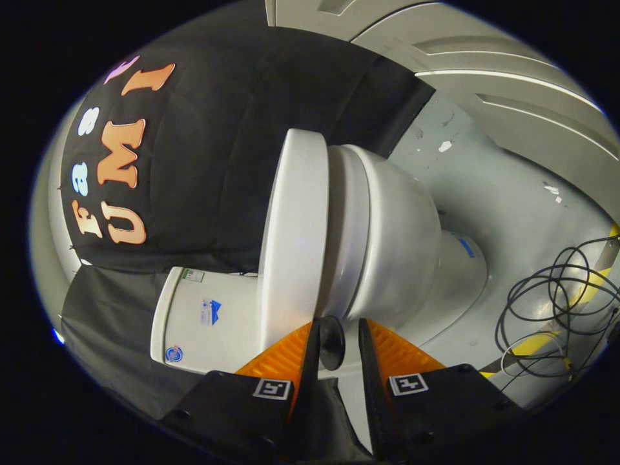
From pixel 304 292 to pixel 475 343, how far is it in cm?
51.6

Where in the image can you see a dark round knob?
(332, 341)

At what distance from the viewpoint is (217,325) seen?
18.64 inches

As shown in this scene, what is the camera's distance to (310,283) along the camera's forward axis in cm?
13.5

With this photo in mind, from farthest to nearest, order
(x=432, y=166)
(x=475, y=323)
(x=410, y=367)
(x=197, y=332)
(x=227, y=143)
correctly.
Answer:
(x=227, y=143) > (x=432, y=166) > (x=197, y=332) > (x=475, y=323) > (x=410, y=367)

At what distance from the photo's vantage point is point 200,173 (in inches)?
35.17

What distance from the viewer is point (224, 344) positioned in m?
0.43

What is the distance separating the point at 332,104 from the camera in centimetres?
74.0

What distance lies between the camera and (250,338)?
474mm

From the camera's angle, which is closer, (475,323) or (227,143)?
(475,323)

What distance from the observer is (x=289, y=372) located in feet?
0.27

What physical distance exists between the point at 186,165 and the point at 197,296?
709mm

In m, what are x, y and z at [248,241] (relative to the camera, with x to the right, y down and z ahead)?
(-0.393, 0.065, 1.304)

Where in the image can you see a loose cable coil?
(563,303)

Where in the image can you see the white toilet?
[395,245]

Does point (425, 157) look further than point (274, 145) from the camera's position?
No

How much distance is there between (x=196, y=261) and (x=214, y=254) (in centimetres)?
15.2

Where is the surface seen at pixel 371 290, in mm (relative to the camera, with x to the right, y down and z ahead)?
(43, 48, 142)

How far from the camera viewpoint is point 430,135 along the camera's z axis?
62.8 cm

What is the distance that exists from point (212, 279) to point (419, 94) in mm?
1187

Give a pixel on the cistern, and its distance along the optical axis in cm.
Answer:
(208,320), 47.7 cm
